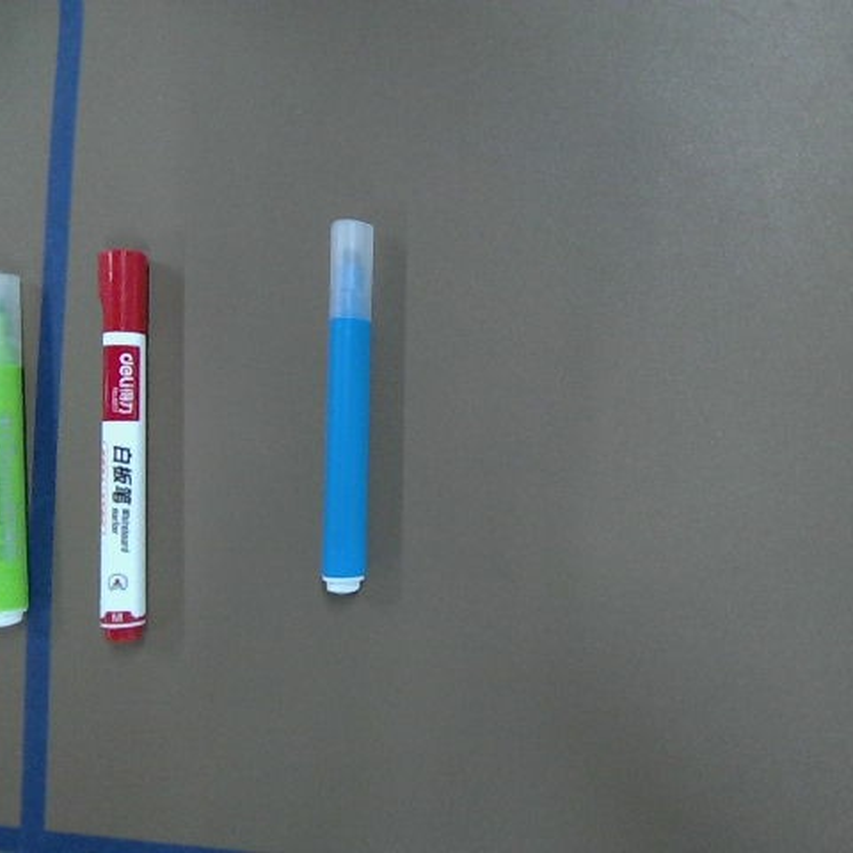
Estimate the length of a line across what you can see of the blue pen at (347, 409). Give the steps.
Physical span ≈ 13.4 cm
Endpoints: (343, 594), (353, 221)
Span in pixels = sqrt((353 - 343)^2 + (594 - 221)^2) = 373 px
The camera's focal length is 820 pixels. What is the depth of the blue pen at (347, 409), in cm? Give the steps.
Depth = focal length * physical span / span in pixels = 820 * 13.4 / 373 = 29.5 cm
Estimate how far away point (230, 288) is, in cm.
31.2
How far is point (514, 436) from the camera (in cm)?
29.7
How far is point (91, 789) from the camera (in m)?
0.310
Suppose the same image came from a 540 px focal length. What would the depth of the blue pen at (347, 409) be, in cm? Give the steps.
Depth = focal length * physical span / span in pixels = 540 * 13.4 / 373 = 19.4 cm
